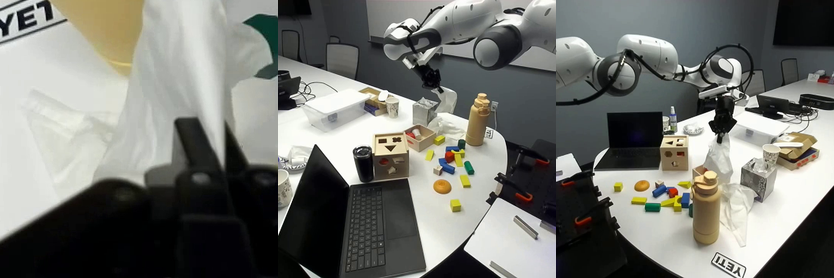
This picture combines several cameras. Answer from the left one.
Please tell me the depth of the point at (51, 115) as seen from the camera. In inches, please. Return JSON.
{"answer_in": 19.3}

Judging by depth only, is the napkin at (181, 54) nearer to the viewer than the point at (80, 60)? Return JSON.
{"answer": true}

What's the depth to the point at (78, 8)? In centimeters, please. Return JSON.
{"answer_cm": 34.1}

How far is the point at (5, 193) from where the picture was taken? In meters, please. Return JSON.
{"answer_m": 0.486}

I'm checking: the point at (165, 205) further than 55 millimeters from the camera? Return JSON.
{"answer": true}

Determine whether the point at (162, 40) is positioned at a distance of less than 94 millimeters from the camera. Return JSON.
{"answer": false}

